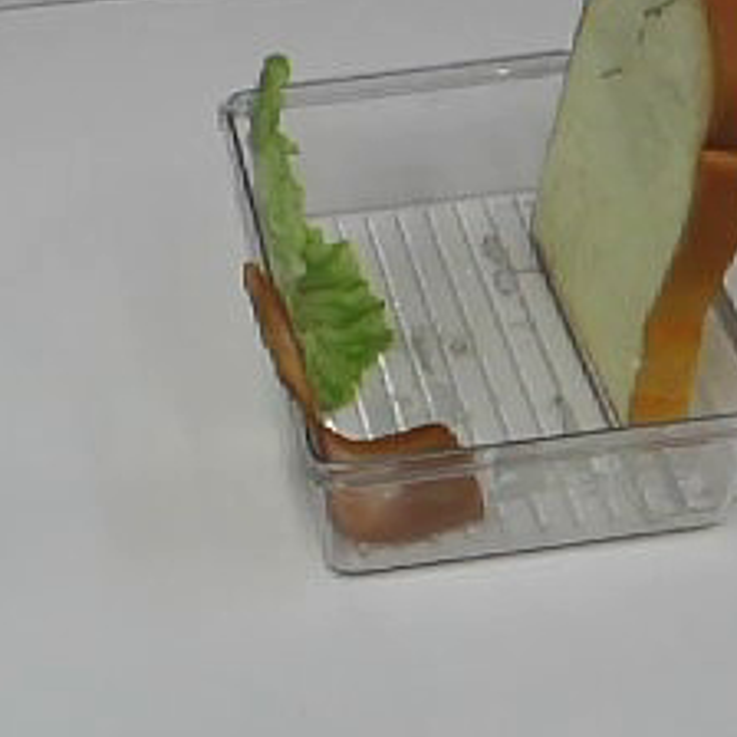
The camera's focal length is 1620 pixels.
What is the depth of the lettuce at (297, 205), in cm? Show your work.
Physical span ≈ 9.5 cm
Endpoints: (257, 92), (359, 377)
Span in pixels = sqrt((359 - 257)^2 + (377 - 92)^2) = 303 px
Distance = focal length * physical span / span in pixels = 1620 * 9.5 / 303 = 50.8 cm
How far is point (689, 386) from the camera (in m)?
0.478
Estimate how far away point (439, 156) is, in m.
0.580
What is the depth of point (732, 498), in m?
0.475
